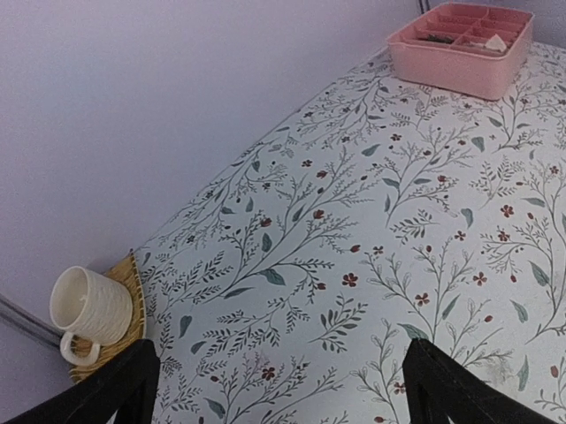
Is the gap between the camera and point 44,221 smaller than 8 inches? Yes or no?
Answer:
No.
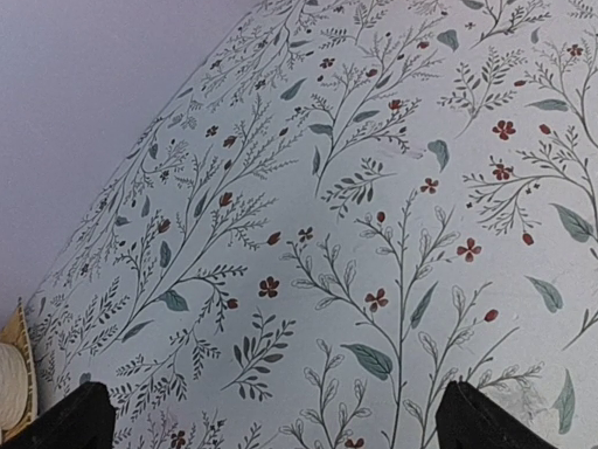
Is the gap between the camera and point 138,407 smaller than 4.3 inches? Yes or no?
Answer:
No.
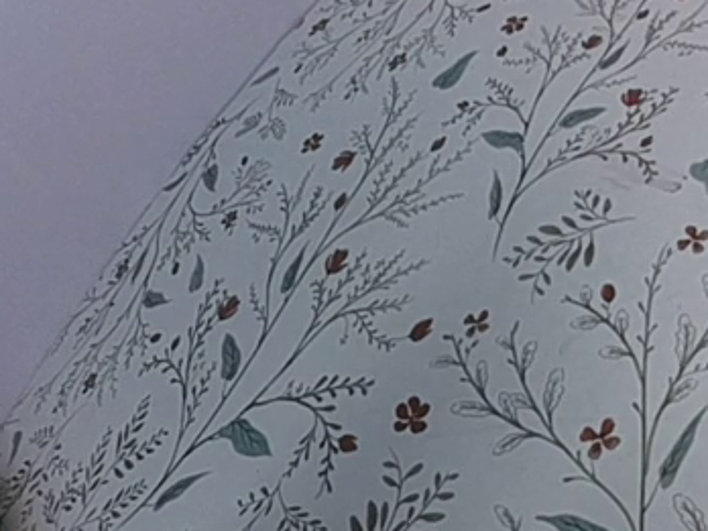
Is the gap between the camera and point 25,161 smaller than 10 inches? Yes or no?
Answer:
No.
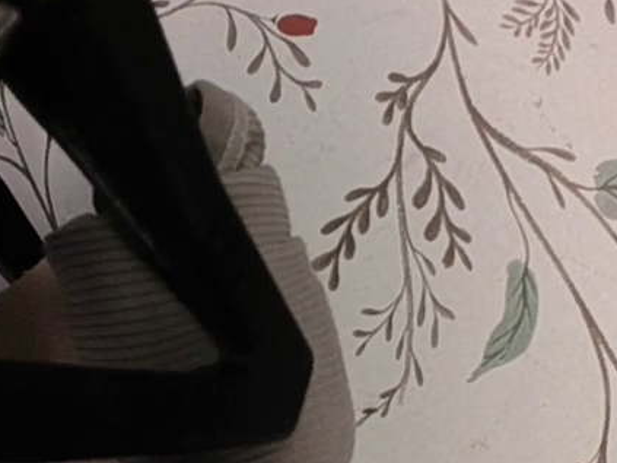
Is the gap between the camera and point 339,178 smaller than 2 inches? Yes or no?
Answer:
No.
